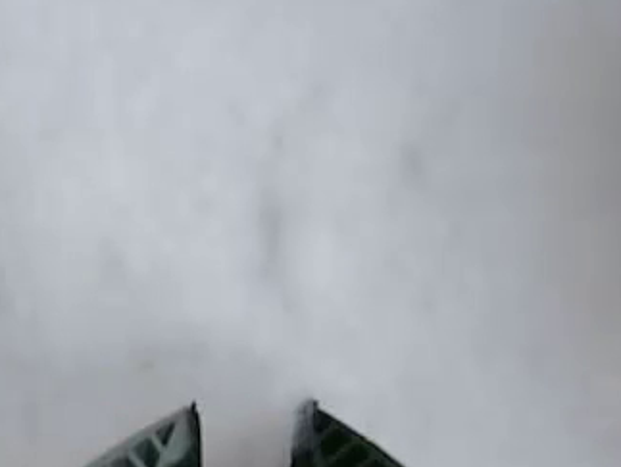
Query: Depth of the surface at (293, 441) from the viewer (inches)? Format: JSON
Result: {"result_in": 5.2}
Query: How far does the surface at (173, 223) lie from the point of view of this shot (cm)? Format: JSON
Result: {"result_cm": 13.6}
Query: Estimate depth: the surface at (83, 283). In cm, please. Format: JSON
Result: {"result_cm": 13.6}
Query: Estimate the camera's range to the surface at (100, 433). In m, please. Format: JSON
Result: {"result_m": 0.135}
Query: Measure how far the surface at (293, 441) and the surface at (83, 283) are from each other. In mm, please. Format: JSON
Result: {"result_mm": 42}
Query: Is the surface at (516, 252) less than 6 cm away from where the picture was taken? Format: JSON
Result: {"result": false}
